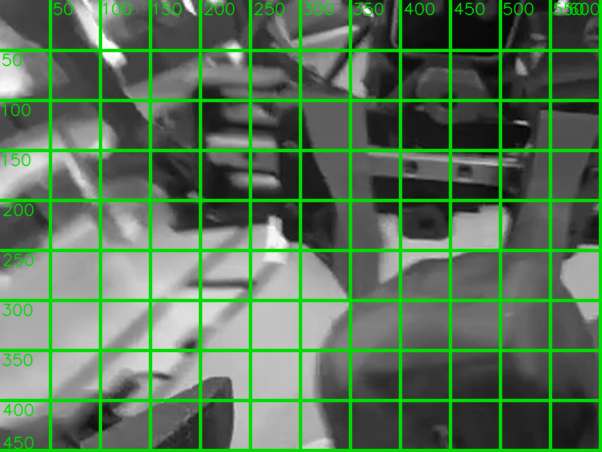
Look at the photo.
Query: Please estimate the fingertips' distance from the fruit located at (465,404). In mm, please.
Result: About 11 mm from the fruit located at (465,404).
